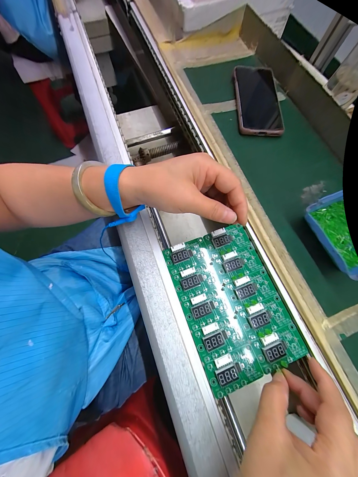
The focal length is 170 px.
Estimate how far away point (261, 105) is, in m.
0.30
